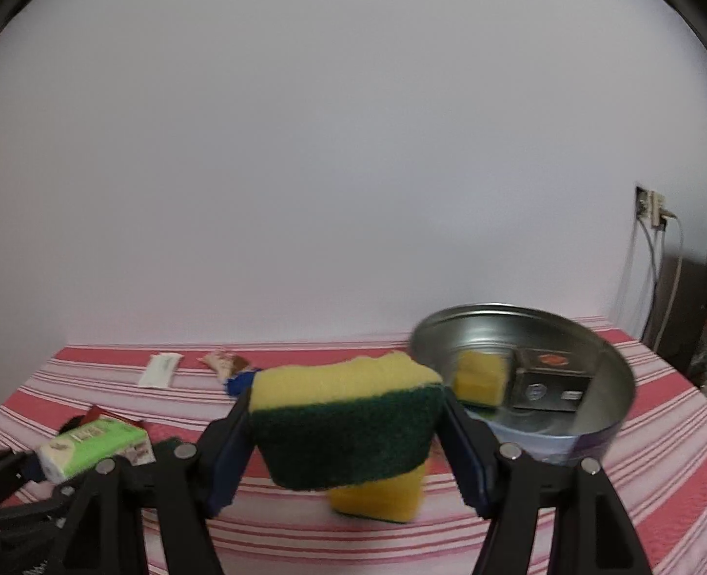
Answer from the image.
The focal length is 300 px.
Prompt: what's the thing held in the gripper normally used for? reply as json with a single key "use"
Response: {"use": "scrubbing and cleaning dishes or surfaces"}

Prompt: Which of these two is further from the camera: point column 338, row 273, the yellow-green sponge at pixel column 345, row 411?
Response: point column 338, row 273

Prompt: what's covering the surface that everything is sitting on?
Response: a red and white striped cloth

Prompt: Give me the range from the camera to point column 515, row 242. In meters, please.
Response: 0.421

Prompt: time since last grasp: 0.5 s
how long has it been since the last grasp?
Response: 0.5 s

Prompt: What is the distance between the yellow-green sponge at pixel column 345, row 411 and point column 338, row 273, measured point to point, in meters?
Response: 0.334

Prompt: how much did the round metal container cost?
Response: i can't tell its price from a photo.

